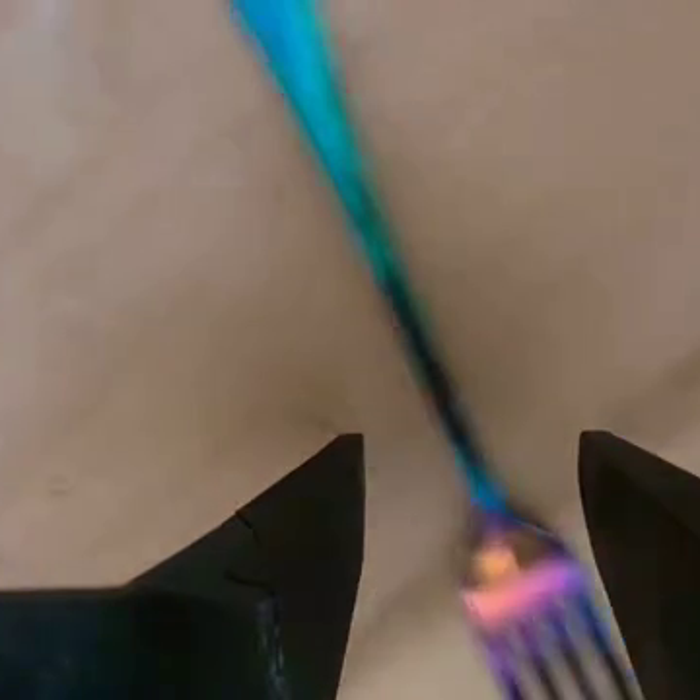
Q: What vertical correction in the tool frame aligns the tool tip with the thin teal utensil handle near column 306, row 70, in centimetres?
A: 6.4 cm up.
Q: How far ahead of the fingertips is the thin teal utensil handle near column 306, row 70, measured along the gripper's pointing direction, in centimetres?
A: 1.5 cm.
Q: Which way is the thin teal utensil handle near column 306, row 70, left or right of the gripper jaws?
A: Left.
